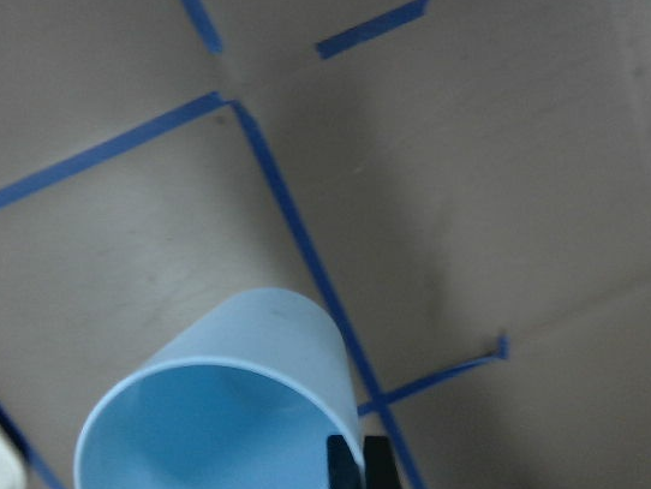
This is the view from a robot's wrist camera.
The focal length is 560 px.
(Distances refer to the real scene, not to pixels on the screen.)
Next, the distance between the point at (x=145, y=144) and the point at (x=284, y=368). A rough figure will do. about 239 millimeters
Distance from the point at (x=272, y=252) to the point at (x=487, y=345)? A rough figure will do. about 175 millimeters
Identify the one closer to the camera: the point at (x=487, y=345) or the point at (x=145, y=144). the point at (x=145, y=144)
